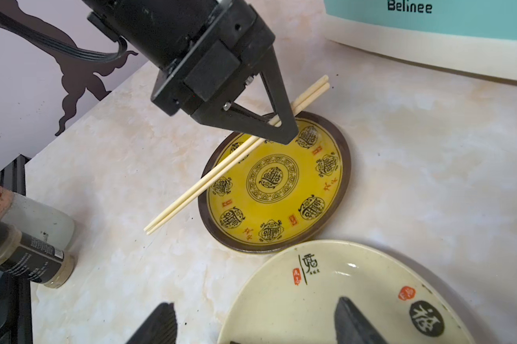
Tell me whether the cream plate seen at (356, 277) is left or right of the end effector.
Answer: right
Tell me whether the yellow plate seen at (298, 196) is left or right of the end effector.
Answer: right
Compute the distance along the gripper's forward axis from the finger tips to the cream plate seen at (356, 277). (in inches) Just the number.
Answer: 2.7
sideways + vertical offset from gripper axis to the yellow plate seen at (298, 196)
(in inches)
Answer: right 1.5, down 1.7
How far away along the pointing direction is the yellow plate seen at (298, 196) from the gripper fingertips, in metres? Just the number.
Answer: 0.140
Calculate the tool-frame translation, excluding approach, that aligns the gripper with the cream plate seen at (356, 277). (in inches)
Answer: right 2.7, down 2.2
